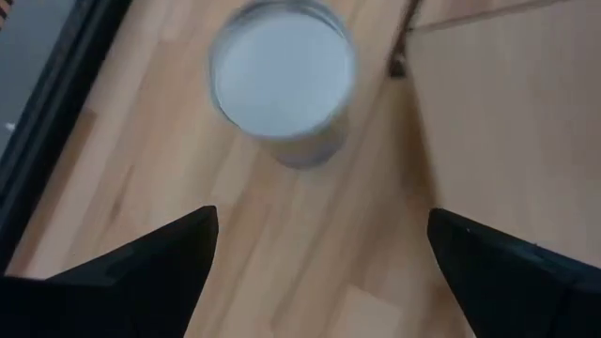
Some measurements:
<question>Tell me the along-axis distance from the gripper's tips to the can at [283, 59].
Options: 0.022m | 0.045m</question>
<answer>0.045m</answer>
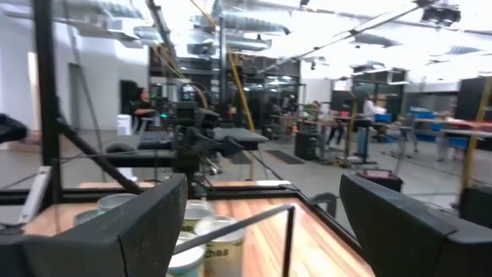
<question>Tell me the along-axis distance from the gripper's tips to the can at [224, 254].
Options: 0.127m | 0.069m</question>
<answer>0.127m</answer>
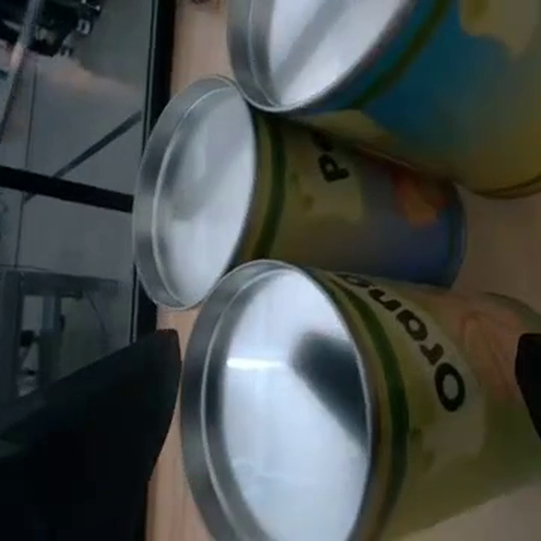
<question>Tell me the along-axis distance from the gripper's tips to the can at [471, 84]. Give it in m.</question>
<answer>0.024m</answer>
